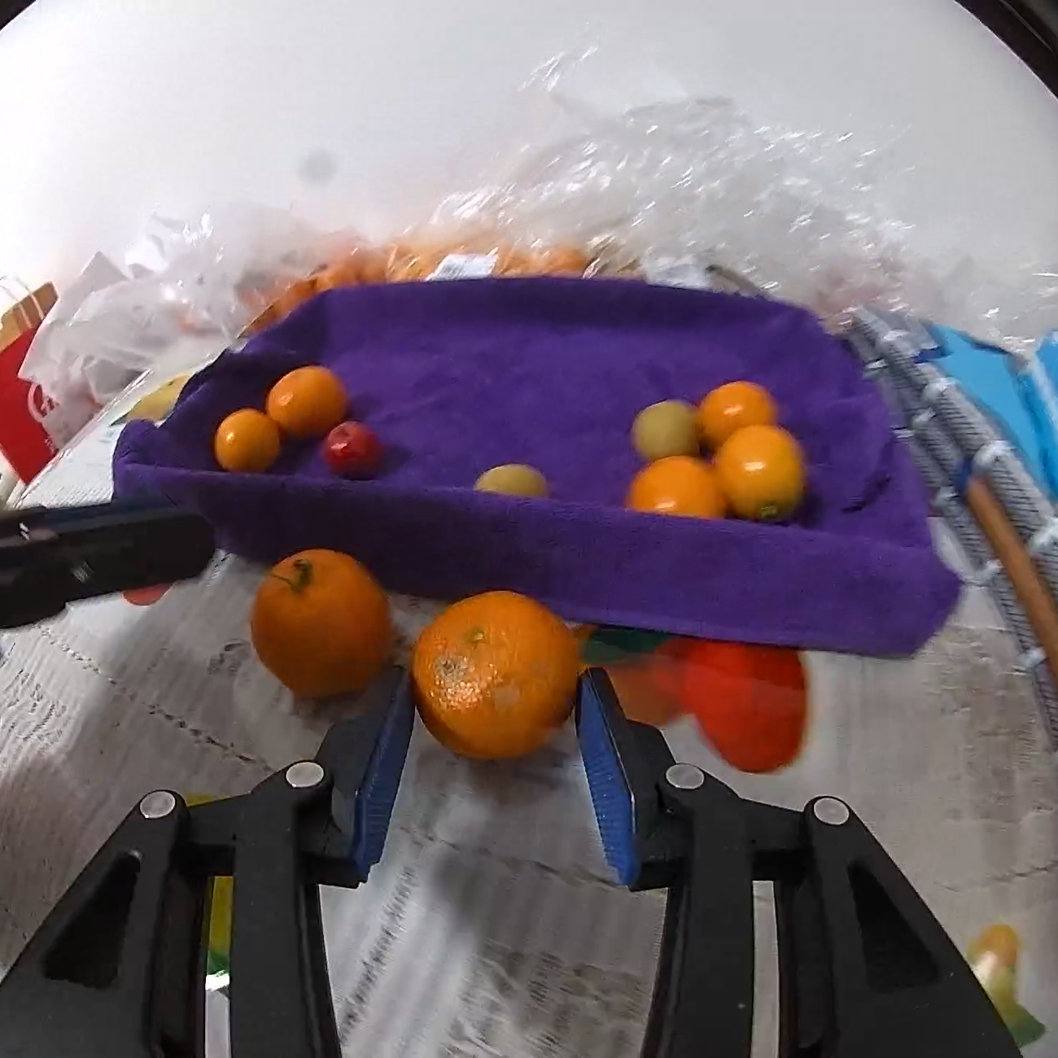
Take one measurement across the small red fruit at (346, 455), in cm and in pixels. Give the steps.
Real size ≈ 2.4 cm
Endpoints: (330, 468), (375, 435)
Size in pixels = √((375 − 330)² + (468 − 435)²) = 56 px
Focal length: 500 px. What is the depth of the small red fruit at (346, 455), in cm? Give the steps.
Depth = focal length × real size ÷ size in pixels = 500 × 2.4 ÷ 56 = 21.4 cm
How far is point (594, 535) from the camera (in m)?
0.14
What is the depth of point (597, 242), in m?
0.32
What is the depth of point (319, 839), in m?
0.07
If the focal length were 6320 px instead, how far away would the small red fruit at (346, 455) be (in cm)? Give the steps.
Depth = focal length × real size ÷ size in pixels = 6320 × 2.4 ÷ 56 = 270.9 cm
